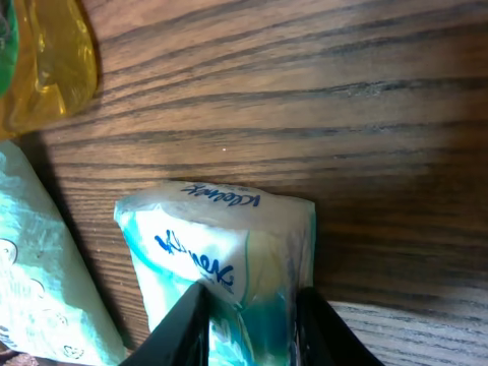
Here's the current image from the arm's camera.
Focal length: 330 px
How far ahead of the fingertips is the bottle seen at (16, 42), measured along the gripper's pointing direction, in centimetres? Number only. 1.9
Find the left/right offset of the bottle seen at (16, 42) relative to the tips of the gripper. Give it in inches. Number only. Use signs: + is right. -2.5
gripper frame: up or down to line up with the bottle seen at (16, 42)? up
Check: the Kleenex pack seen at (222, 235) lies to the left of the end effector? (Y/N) Y.
